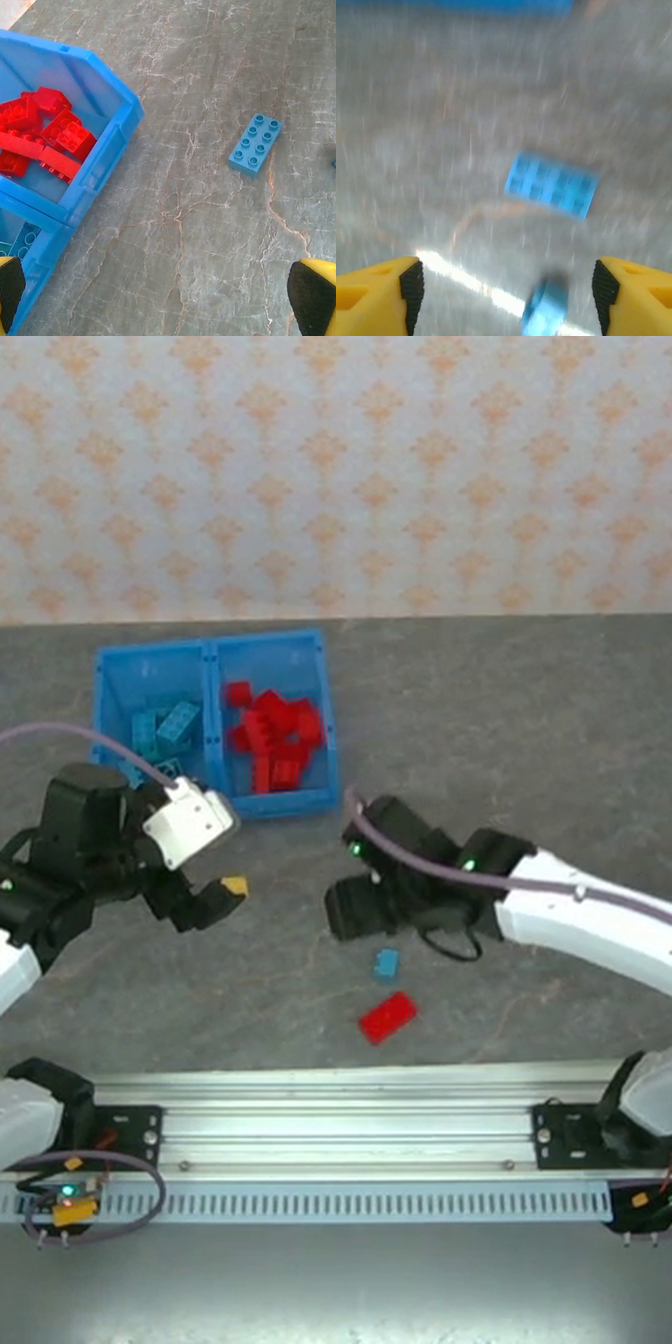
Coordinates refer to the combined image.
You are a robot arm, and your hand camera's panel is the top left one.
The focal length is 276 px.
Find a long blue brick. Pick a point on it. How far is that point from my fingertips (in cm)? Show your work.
Where the fingertips would meet: pixel (156, 270), depth: about 9.4 cm
Long blue brick: pixel (255, 143), depth: about 28.6 cm
Ahead = object depth - fingertip depth = 28.6 - 9.4 = 19.2 cm
Right of the fingertips: about 10.6 cm
Down from the fingertips: about -6.1 cm
Total distance = sqrt(ahead^2 + right^2 + down^2) = sqrt(19.2^2 + 10.6^2 + (-6.1)^2) = 22.8 cm
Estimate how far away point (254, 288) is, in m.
0.25
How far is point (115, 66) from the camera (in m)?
0.41
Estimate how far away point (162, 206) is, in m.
0.30
